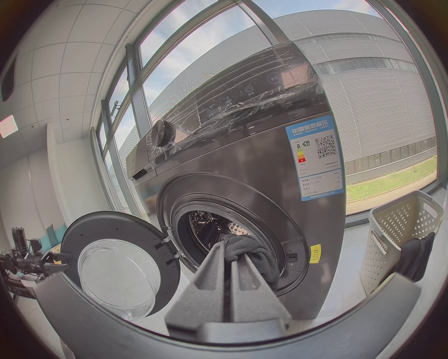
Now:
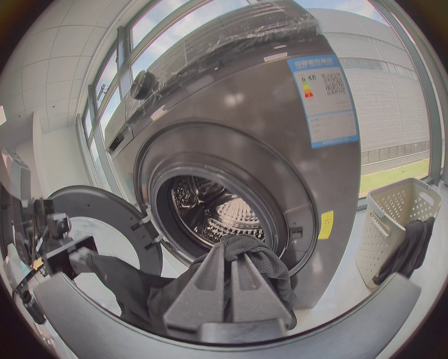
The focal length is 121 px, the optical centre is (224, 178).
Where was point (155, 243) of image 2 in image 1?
[175, 259]
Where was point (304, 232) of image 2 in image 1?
[298, 257]
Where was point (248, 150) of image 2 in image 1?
[252, 199]
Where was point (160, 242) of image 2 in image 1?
[179, 258]
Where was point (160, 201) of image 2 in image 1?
[180, 226]
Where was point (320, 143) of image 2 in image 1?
[308, 197]
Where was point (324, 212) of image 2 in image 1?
[312, 245]
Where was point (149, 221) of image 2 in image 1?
[170, 240]
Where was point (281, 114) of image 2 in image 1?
[277, 175]
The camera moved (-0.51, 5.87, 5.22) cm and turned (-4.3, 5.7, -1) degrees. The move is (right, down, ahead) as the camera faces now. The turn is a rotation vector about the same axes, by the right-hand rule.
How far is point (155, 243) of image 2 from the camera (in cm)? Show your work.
Same point in image 1: (175, 259)
Lens distortion: too large to triangulate
Depth: about 33.2 cm
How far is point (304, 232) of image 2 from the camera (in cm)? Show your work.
Same point in image 1: (298, 257)
Lens distortion: too large to triangulate
Depth: about 17.0 cm
